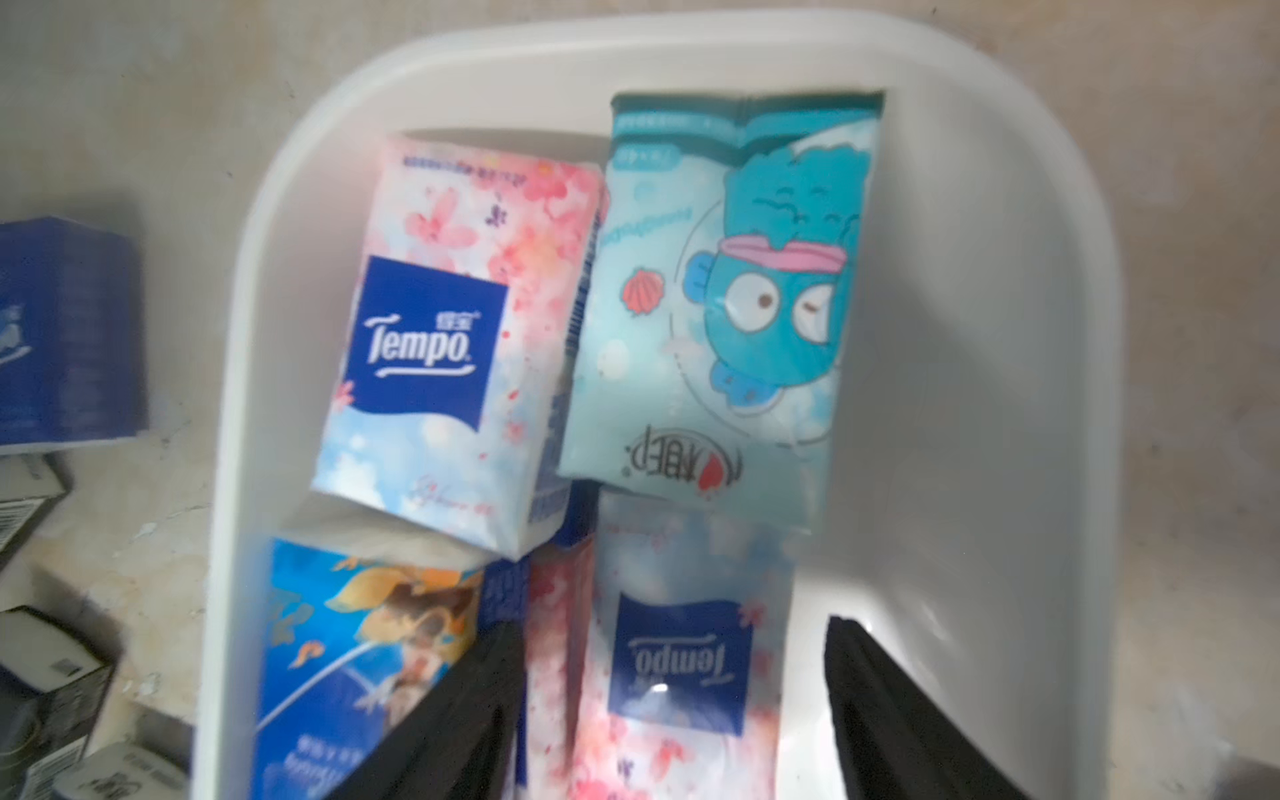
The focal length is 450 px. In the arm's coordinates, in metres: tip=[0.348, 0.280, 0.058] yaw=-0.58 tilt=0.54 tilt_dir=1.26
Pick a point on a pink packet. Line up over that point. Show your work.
Pink packet: at (681, 665)
Going straight down, the gripper lands at: (665, 622)
Gap right in the picture: about 0.005 m
Gap up in the picture: about -0.009 m
Picture right, in the arm's axes = (cos(yaw), sin(yaw)) = (cos(-0.58), sin(-0.58)) = (0.836, -0.548)
Picture up, in the arm's axes = (-sin(yaw), cos(yaw)) = (0.548, 0.836)
Move = gap right * picture right + gap up * picture up = 0.005 * (0.836, -0.548) + (-0.009) * (0.548, 0.836) = (-0.001, -0.010) m
Goal = tip + move = (0.348, 0.280) + (-0.001, -0.010) = (0.347, 0.270) m
Length of the move = sqrt((-0.001)^2 + (-0.010)^2) = 0.010 m
Lined up before moving (within 0.02 m)? 0.010 < 0.02, so yes
